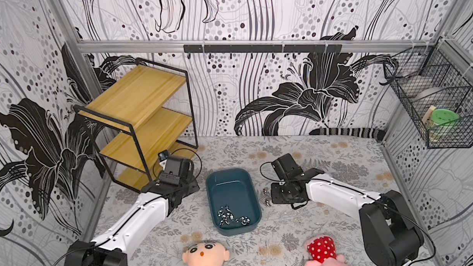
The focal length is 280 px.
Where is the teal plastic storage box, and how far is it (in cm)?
(234, 191), 104.7 cm
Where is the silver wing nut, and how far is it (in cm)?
(264, 190), 104.5 cm
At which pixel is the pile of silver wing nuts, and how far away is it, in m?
(225, 217), 0.979 m
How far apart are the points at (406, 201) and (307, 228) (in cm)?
41.6
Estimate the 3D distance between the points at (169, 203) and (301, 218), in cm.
53.2
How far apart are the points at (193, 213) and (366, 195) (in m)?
0.62
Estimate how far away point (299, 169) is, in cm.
78.6
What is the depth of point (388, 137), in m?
1.25
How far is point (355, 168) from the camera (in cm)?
113.2
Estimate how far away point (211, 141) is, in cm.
122.6
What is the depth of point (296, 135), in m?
1.27
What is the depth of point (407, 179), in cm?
112.6
